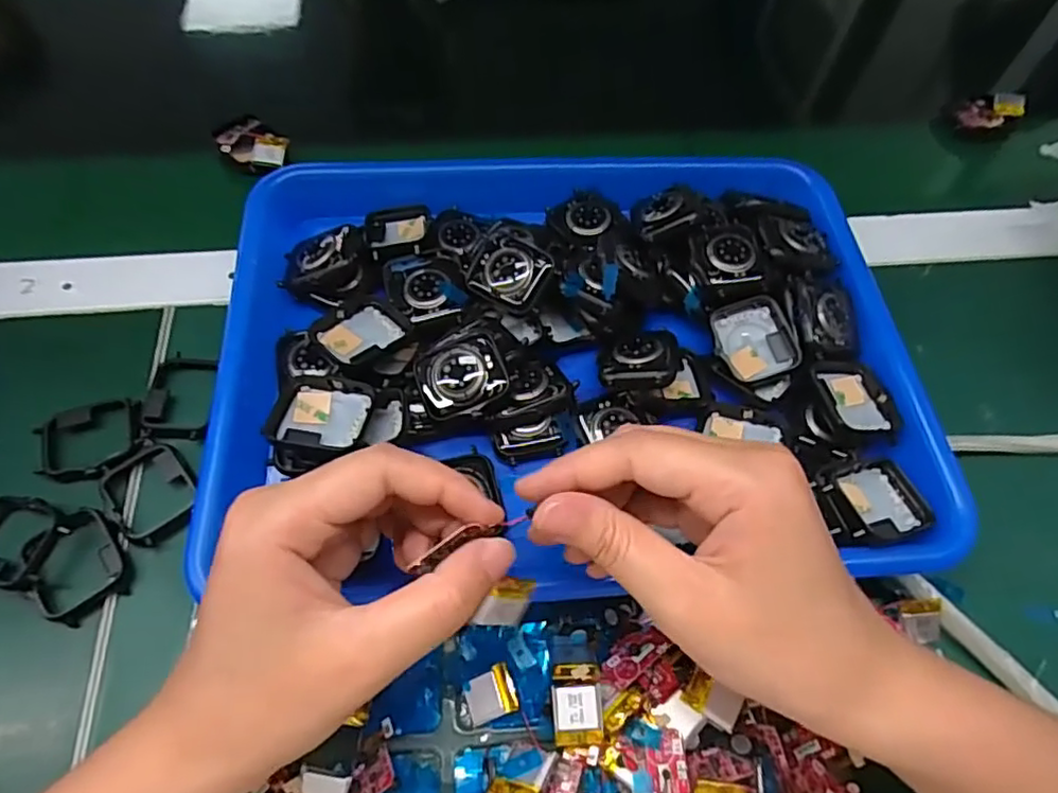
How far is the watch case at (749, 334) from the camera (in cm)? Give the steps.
Edge pixels: (739, 301), (769, 379)
Actual size ≈ 4.2 cm
Apparent size = √((769 - 739)² + (379 - 301)²) = 84 px
Focal length ≈ 650 px
Distance from the camera = focal length × actual size / apparent size = 650 × 4.2 / 84 = 32.5 cm
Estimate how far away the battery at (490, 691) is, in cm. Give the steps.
Edge pixels: (466, 705), (514, 685)
Actual size ≈ 2.1 cm
Apparent size = √((514 - 466)² + (705 - 685)²) = 52 px
Distance from the camera = focal length × actual size / apparent size = 650 × 2.1 / 52 = 26.2 cm
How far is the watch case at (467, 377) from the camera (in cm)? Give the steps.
Edge pixels: (418, 393), (504, 355)
Actual size ≈ 4.3 cm
Apparent size = √((504 - 418)² + (393 - 355)²) = 94 px
Distance from the camera = focal length × actual size / apparent size = 650 × 4.3 / 94 = 29.7 cm
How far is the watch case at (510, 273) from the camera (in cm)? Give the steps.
Edge pixels: (478, 250), (548, 286)
Actual size ≈ 3.9 cm
Apparent size = √((548 - 478)² + (286 - 250)²) = 79 px
Distance from the camera = focal length × actual size / apparent size = 650 × 3.9 / 79 = 32.1 cm
